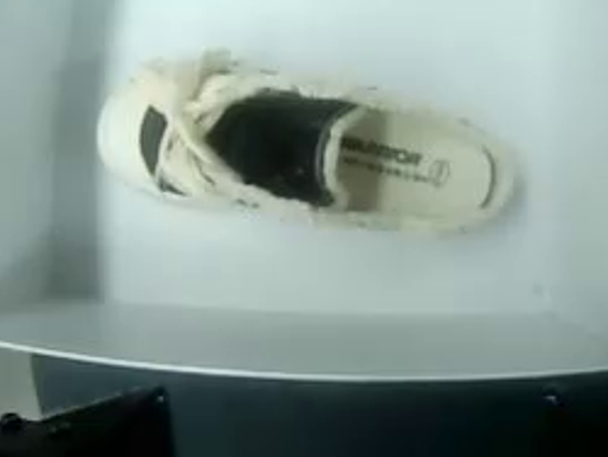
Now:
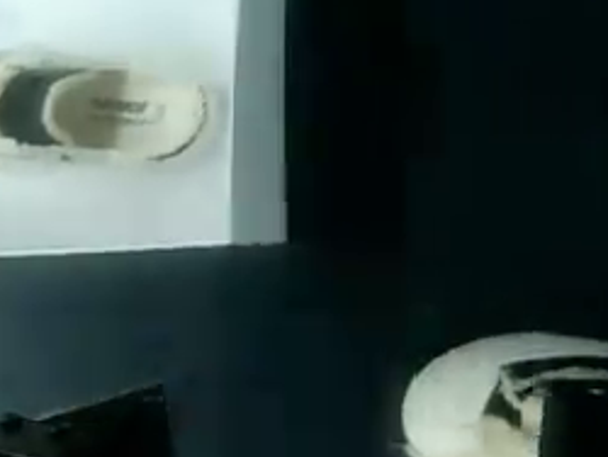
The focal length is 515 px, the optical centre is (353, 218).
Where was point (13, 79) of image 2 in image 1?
[248, 101]
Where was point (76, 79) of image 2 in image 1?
[352, 116]
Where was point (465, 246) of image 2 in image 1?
out of view
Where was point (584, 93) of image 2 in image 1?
out of view
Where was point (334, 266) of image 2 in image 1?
hidden
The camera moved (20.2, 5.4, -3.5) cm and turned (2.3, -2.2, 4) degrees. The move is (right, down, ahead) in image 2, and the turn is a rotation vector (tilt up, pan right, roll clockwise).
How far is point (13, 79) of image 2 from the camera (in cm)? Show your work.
Same point in image 1: (248, 101)
Lens distortion: too large to triangulate
Estimated depth: about 31.6 cm
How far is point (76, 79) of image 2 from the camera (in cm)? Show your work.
Same point in image 1: (352, 116)
Lens distortion: too large to triangulate
Estimated depth: about 31.7 cm
